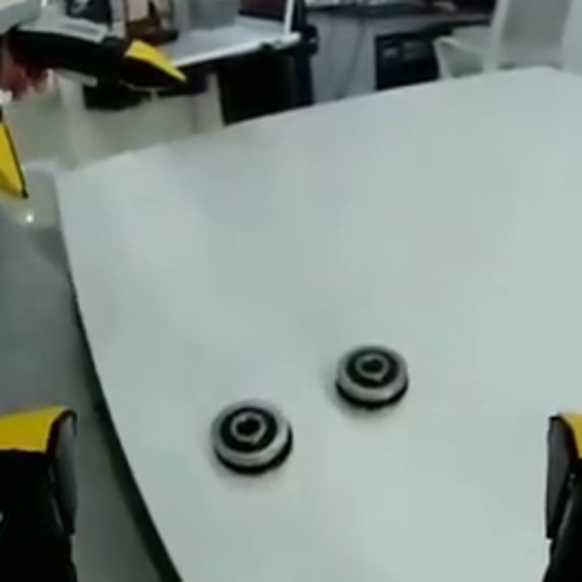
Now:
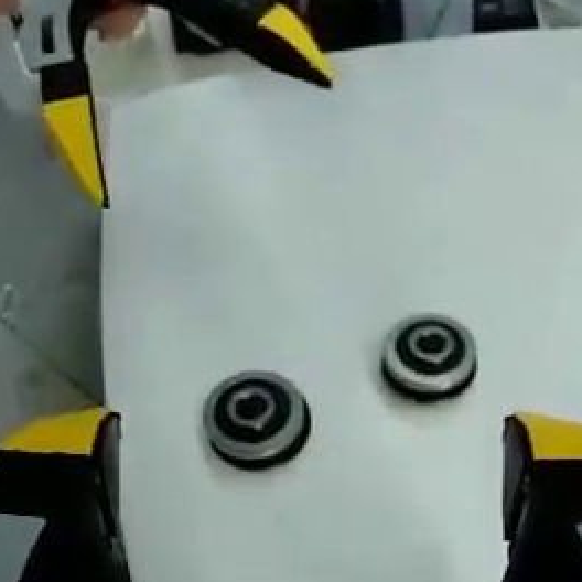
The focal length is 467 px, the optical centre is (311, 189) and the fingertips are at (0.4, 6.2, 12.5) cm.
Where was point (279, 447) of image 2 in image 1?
[271, 455]
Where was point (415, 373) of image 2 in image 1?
[364, 388]
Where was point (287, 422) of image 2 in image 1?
[276, 436]
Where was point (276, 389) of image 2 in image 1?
[264, 412]
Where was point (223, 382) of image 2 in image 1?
[223, 410]
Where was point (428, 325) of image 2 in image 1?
[369, 353]
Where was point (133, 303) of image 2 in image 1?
[113, 349]
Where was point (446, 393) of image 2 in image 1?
[388, 401]
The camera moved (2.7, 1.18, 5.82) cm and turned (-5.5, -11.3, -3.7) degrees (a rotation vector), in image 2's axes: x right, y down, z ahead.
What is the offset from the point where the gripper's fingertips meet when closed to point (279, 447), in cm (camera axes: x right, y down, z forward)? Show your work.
Same point in image 1: (271, 455)
Lens distortion: too large to triangulate
Depth ≈ 15.9 cm
Right of the camera ≈ -1.2 cm
Down from the camera ≈ 9.8 cm
Offset = (right, down, depth) - fingertips = (-1.2, 9.8, 15.9) - (0.4, 6.2, 12.5) = (-1.6, 3.6, 3.4) cm
Between the fingers? no
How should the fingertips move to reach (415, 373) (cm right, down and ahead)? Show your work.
Same point in image 1: (364, 388)
Lens distortion: too large to triangulate
Depth ≈ 18.2 cm
Right of the camera ≈ 4.4 cm
Down from the camera ≈ 7.7 cm
Offset = (right, down, depth) - fingertips = (4.4, 7.7, 18.2) - (0.4, 6.2, 12.5) = (4.0, 1.5, 5.7) cm
Between the fingers? no
